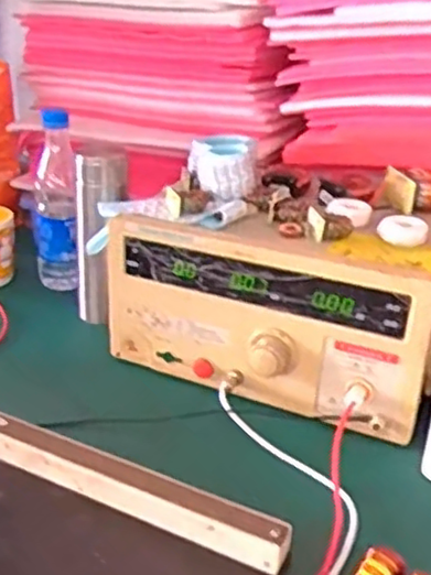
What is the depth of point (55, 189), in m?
0.894
